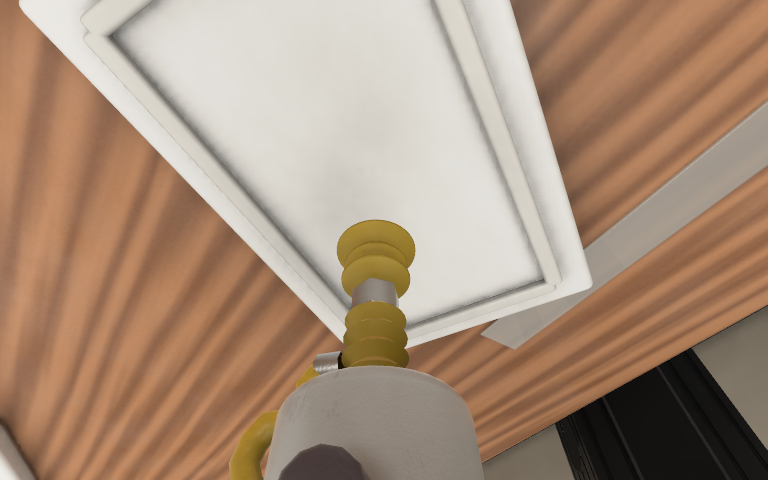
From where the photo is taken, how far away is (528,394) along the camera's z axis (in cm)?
29.4

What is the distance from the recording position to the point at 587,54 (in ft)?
0.48

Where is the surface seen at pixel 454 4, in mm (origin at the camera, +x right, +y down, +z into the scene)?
(21, -72, 119)

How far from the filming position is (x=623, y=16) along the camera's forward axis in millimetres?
140

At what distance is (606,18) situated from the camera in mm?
140

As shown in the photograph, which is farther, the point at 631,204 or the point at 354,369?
the point at 631,204

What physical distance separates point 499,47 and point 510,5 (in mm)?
12

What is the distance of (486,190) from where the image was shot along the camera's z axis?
16.5cm

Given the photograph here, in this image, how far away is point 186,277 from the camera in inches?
8.53

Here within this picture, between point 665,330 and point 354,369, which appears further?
point 665,330

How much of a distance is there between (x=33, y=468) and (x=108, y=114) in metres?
0.40

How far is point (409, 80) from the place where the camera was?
0.14m

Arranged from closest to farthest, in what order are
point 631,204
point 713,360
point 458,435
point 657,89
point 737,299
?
point 458,435 < point 657,89 < point 631,204 < point 737,299 < point 713,360

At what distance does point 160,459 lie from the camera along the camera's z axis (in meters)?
0.36

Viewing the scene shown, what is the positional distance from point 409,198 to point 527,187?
0.05 metres

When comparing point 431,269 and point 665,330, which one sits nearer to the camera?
point 431,269

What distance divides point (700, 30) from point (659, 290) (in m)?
0.14

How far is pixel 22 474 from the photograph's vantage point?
350mm

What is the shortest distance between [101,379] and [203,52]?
257 millimetres

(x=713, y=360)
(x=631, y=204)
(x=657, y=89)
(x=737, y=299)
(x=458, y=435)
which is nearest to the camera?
(x=458, y=435)

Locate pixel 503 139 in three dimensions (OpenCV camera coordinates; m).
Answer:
(0.044, -0.037, 0.146)

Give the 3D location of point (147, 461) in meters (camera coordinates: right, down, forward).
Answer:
(-0.216, 0.202, 0.359)

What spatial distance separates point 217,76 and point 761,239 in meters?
0.27
